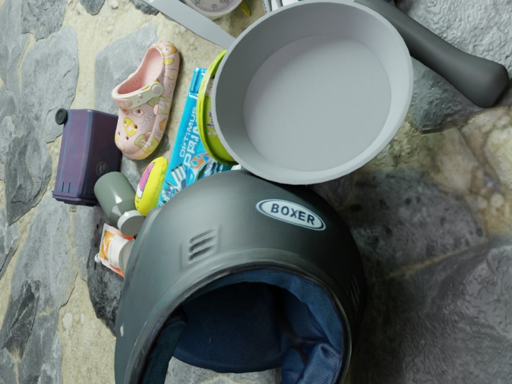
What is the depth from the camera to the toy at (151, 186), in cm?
104.9
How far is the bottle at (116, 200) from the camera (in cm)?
111.4
